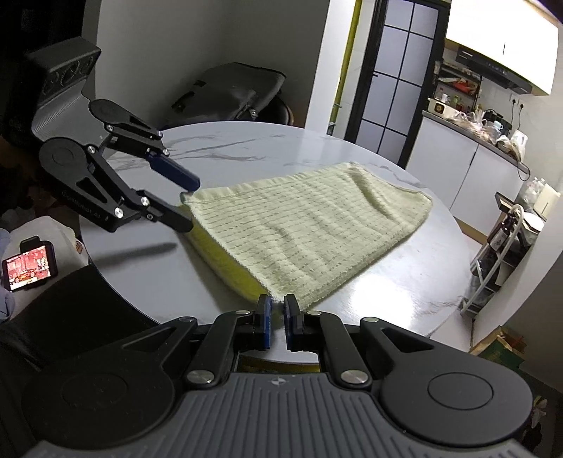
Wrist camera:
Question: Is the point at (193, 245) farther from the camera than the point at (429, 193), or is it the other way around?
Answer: the point at (429, 193)

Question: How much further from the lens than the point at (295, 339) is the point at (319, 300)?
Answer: roughly 9.2 centimetres

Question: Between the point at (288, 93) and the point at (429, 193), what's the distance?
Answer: roughly 73.0 centimetres

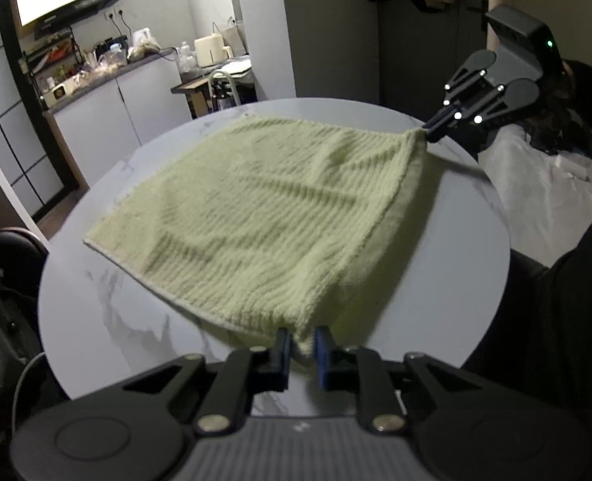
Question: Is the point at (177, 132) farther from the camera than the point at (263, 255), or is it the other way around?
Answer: the point at (177, 132)

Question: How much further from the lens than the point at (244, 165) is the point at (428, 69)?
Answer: roughly 113.7 centimetres

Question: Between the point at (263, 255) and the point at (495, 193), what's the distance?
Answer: roughly 25.2 centimetres

